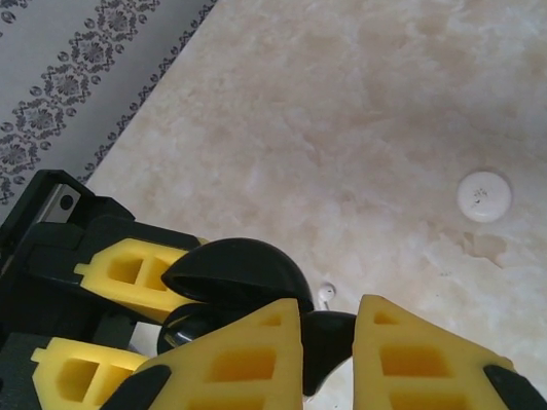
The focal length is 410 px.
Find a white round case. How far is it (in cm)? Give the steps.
Position in the image: (484, 196)
Opposite edges: (457, 196), (511, 196)
Size in the image = 511 − 457 = 54 px
Real size ≈ 4.8 cm
Depth = focal length × real size / size in the image = 410 × 4.8 / 54 = 36.4 cm
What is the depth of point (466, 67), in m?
0.458
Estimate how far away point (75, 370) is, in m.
0.119
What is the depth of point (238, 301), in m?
0.117
